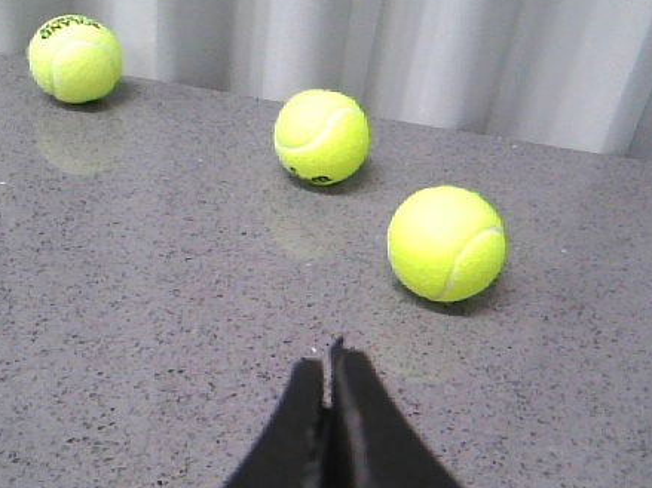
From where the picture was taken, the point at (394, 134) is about 24 inches away.
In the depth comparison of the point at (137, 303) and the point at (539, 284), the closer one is the point at (137, 303).
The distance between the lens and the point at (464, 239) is 16 inches.
